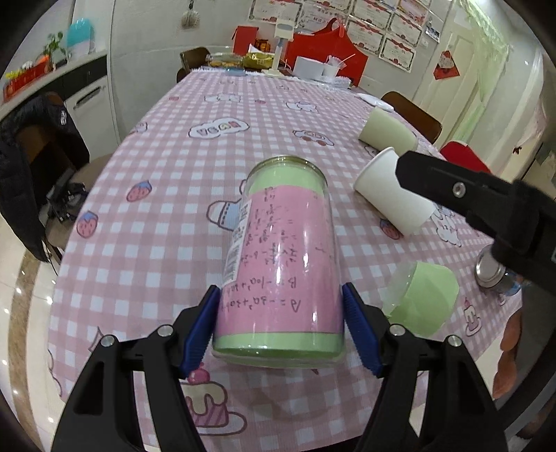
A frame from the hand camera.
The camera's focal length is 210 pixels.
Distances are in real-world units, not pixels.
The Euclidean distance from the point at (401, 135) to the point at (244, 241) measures 361 millimetres.
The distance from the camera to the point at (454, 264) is 223 millimetres.
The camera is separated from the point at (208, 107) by 337 millimetres.
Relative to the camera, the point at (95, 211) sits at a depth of 155 millimetres.
